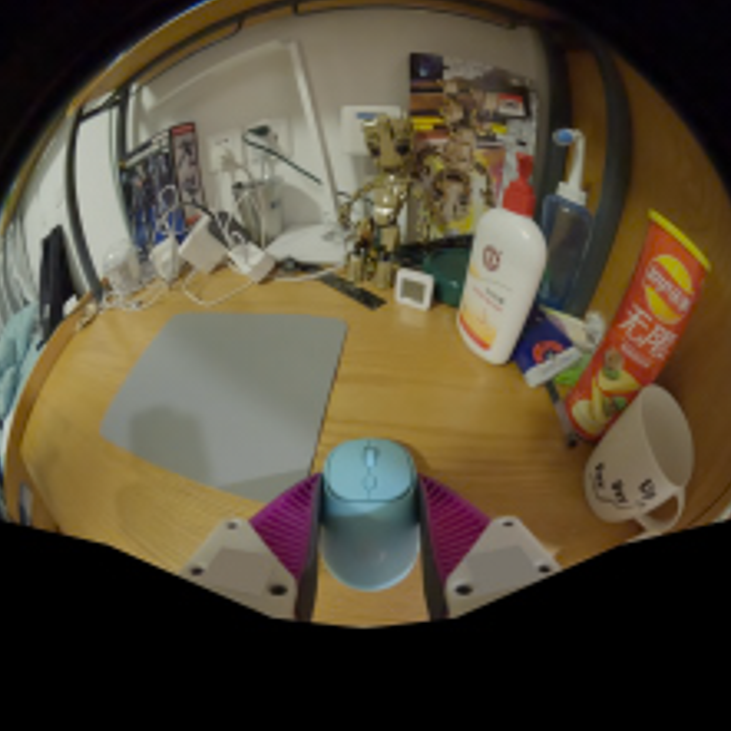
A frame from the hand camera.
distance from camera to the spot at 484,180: 13.1 in
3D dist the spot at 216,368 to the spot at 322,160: 12.5 in
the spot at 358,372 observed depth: 10.7 in
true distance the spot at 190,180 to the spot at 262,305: 14.3 in
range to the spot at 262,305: 13.8 in
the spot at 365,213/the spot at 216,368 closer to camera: the spot at 216,368
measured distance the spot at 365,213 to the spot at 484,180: 7.6 in
